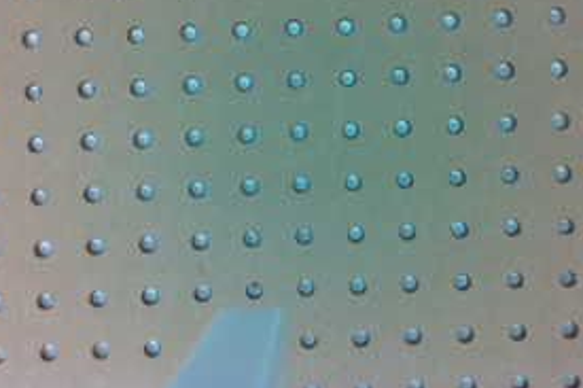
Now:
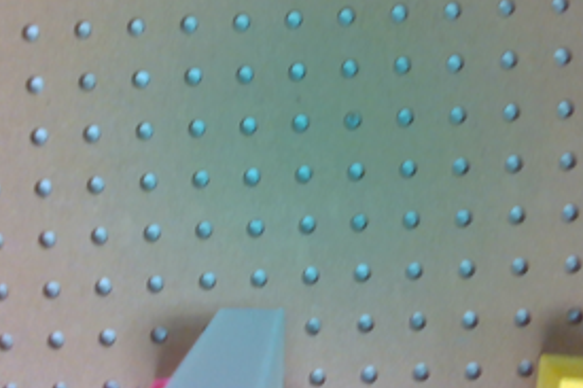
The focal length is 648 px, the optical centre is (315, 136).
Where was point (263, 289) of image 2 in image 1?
out of view
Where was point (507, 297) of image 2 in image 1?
out of view
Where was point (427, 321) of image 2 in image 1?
out of view
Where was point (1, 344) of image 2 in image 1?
out of view
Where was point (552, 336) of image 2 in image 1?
out of view
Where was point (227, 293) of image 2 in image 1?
out of view
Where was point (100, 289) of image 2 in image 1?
out of view
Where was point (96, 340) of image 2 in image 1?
out of view
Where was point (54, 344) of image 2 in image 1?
out of view
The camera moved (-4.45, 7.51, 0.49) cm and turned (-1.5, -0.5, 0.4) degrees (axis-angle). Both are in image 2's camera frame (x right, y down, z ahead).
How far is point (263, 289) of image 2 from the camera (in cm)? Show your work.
Same point in image 1: out of view, so can't triangulate
Depth by eye ~ 31.8 cm
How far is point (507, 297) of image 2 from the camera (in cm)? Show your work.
Same point in image 1: out of view, so can't triangulate
Depth by eye ~ 31.7 cm
